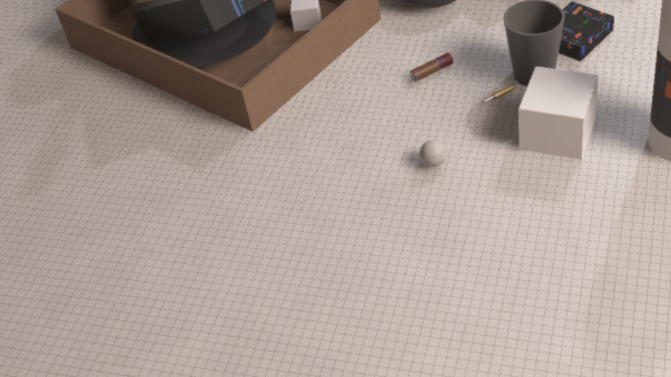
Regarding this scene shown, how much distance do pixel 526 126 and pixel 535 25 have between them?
193 mm

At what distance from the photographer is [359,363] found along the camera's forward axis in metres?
1.134

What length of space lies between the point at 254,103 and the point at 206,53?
19.8cm

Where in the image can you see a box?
(558, 112)

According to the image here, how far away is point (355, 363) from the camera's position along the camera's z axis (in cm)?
113.5

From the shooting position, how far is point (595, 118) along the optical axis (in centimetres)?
135.8

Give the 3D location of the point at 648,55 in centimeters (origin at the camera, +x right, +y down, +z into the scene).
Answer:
(44.5, -19.0, 143.4)

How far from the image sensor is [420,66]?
1.461 m

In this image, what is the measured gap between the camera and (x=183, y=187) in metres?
1.378

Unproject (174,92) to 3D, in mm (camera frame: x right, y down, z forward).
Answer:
(-238, -142, 1517)

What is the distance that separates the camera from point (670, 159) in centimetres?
127.9

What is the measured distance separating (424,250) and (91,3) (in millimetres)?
740

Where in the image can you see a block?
(305, 11)

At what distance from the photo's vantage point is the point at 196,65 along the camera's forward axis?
5.041 feet

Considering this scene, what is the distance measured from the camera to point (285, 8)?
1637 millimetres
